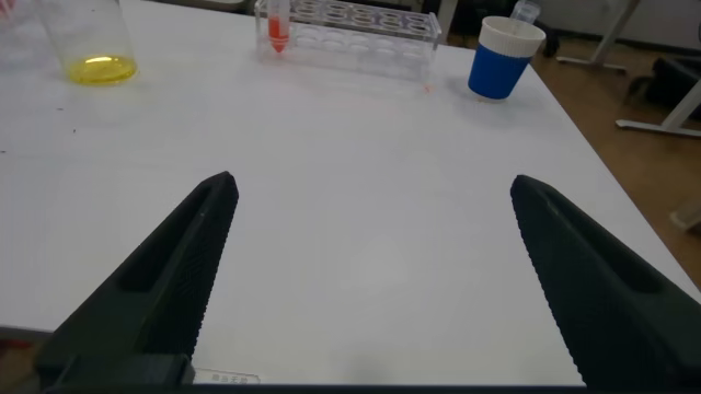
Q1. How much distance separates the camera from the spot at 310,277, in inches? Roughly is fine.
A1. The spot at 310,277 sits about 10in away.

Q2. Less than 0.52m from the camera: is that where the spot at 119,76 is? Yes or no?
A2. yes

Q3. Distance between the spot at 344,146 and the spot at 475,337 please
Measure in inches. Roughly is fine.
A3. roughly 9in

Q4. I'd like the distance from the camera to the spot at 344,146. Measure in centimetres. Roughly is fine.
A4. Approximately 38cm.

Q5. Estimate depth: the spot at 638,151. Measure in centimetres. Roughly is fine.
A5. 189cm, roughly.

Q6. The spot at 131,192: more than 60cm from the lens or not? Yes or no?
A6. no

